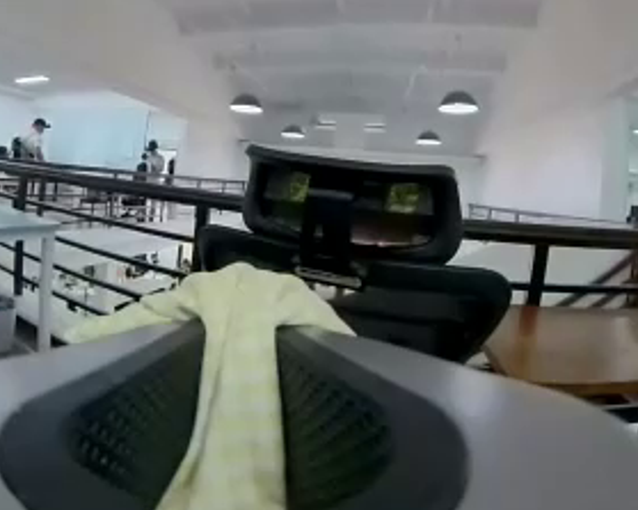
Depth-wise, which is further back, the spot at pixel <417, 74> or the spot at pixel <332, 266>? the spot at pixel <417, 74>
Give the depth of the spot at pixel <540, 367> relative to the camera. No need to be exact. about 0.81 m
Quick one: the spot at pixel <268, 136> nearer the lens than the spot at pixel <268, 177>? nope
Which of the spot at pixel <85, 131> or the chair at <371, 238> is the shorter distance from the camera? the chair at <371, 238>
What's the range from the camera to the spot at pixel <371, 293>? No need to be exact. about 0.52 m
